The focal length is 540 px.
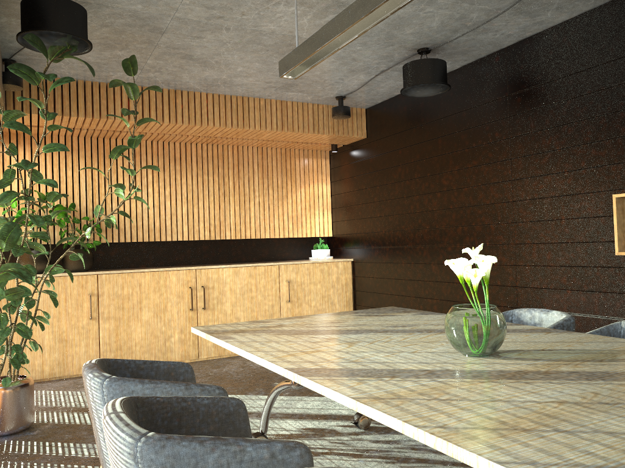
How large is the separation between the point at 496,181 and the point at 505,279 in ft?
3.42

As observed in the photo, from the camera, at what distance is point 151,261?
7.80 m

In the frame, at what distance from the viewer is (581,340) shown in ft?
9.56

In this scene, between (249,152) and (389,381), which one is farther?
(249,152)

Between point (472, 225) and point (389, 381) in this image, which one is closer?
point (389, 381)

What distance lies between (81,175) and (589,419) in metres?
6.95

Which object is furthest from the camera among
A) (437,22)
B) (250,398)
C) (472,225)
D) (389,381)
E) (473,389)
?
(472,225)

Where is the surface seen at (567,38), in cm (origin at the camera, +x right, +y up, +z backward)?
(235, 180, -497)

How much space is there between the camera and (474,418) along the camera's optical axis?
5.59 ft

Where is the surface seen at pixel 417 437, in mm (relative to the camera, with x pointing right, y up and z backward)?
(317, -616, -1638)

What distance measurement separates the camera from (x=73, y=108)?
617 centimetres

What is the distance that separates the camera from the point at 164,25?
479 centimetres

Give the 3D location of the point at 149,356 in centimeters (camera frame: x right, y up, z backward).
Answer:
(-210, -158, -696)

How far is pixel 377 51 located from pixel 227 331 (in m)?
3.46

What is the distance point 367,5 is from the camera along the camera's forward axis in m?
3.26

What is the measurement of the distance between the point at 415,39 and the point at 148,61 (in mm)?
2757

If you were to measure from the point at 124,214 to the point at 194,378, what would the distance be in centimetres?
235

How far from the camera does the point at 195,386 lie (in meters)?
2.58

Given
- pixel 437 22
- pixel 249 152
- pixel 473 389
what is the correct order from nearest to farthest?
pixel 473 389 → pixel 437 22 → pixel 249 152

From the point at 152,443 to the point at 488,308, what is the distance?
1634mm

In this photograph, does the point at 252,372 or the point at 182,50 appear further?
the point at 252,372

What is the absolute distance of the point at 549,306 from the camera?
522cm

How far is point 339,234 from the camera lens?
8.77 metres
